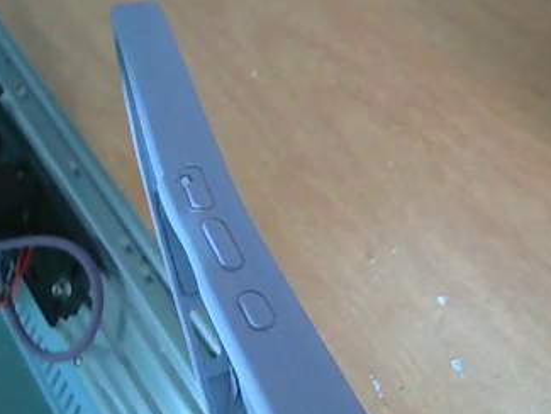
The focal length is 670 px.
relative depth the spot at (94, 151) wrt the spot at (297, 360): 40 centimetres.
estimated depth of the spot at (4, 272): 52 centimetres.
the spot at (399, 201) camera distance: 31 centimetres.
